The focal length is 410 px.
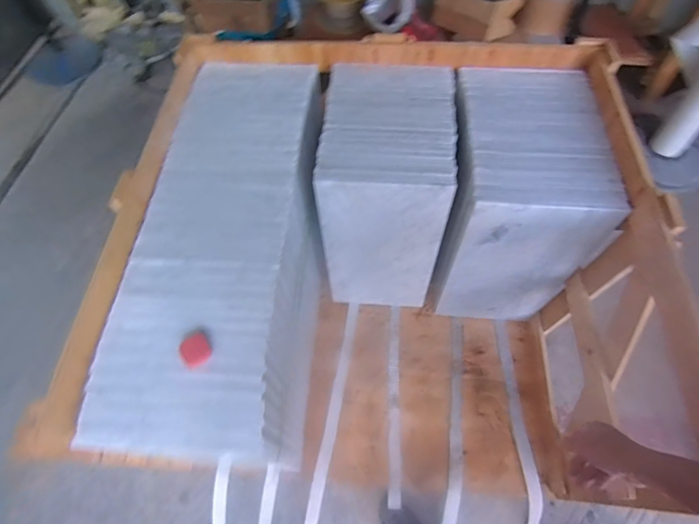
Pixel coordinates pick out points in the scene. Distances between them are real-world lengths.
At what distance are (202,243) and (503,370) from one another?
98.1cm

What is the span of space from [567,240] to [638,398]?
0.77 m

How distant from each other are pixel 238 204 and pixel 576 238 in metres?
0.78

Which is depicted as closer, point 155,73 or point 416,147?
point 416,147

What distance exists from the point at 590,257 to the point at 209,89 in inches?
41.75

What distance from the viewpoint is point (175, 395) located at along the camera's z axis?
0.68 m

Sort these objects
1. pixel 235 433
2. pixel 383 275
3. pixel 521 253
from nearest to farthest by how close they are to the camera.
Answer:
pixel 235 433, pixel 521 253, pixel 383 275

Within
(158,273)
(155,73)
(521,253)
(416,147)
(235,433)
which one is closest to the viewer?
(235,433)

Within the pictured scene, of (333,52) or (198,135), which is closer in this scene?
(198,135)

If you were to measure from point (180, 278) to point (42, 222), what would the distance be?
1.71 metres

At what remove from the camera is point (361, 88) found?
3.368ft

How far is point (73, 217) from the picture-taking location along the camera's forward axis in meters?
2.07

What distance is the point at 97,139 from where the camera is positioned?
219.9 centimetres

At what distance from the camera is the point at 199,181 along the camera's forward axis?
907mm

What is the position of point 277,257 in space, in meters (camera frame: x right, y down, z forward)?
(-0.144, -0.010, 0.808)

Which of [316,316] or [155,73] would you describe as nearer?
[316,316]

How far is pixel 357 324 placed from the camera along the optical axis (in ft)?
4.51

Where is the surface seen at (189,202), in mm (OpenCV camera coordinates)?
(-347, -130, 880)

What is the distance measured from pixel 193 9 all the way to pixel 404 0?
42.71 inches

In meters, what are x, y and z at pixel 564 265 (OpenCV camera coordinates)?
(0.569, 0.010, 1.074)

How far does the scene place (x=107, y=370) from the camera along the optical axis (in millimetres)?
701

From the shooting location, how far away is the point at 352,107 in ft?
3.28

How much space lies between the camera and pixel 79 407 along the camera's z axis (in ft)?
2.22
